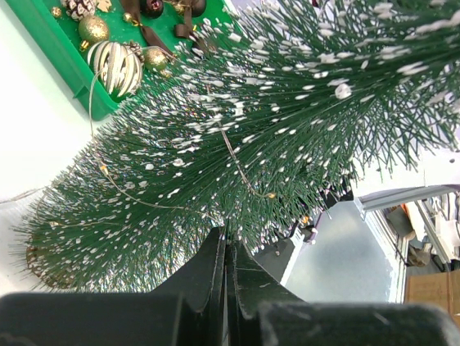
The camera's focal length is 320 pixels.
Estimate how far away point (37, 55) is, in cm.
37.8
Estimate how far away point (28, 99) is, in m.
0.358
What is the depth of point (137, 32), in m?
0.499
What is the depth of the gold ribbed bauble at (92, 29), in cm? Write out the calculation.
Real size ≈ 3.7 cm
Endpoints: (80, 35), (106, 24)
Size in the image = √((106 - 80)² + (35 - 24)²) = 28 px
Distance from the camera = focal length × real size / size in the image = 320 × 3.7 / 28 = 42.3 cm
